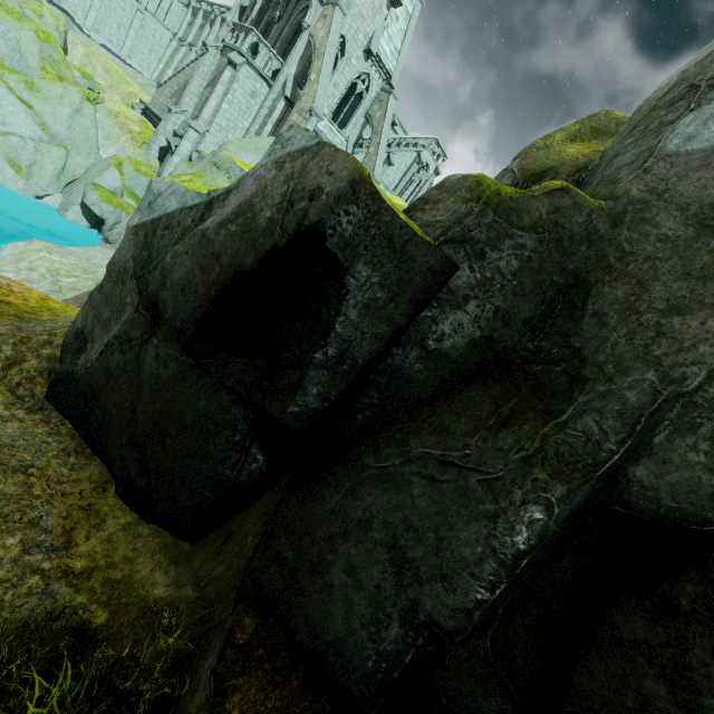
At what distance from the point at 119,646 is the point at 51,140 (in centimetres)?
2670

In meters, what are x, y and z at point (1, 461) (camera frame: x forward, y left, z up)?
(4.18, 4.16, -1.22)

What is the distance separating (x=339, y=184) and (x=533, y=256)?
1696 mm

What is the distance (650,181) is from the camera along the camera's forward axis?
2.81 metres

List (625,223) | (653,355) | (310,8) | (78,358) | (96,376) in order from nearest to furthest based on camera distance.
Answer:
(653,355) < (625,223) < (96,376) < (78,358) < (310,8)

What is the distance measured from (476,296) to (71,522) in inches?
202

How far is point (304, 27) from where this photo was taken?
74.0ft

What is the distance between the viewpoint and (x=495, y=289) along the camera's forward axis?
307cm

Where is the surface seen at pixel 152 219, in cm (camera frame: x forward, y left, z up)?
(461, 265, 178)

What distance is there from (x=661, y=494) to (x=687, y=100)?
3104mm

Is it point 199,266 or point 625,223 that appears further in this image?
point 199,266

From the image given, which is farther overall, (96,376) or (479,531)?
(96,376)

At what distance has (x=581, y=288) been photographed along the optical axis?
2932mm

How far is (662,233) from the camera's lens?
2682 mm

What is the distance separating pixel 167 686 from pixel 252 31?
1156 inches

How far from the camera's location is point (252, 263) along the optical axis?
3053 mm

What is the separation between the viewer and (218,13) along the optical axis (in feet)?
132

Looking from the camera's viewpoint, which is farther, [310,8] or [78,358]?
[310,8]

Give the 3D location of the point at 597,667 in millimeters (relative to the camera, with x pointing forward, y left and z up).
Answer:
(2549, -1716, -2218)

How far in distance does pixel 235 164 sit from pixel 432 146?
40.9 metres

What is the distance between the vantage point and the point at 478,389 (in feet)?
10.6

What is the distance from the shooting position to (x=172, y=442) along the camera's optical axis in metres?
3.78

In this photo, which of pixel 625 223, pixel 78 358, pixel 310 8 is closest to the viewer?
pixel 625 223
